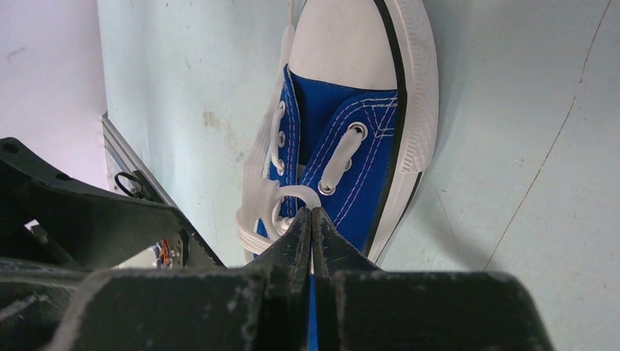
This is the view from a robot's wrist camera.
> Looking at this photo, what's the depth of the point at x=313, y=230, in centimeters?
About 11.1 centimeters.
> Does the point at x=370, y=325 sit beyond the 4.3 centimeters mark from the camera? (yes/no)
No.
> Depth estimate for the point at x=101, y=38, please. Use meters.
It's about 0.550 meters away.
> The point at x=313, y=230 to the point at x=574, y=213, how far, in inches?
Best guess: 4.3 inches.
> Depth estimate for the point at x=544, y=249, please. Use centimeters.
13.8 centimeters from the camera.
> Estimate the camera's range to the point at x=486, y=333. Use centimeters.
Maybe 3.0 centimeters.
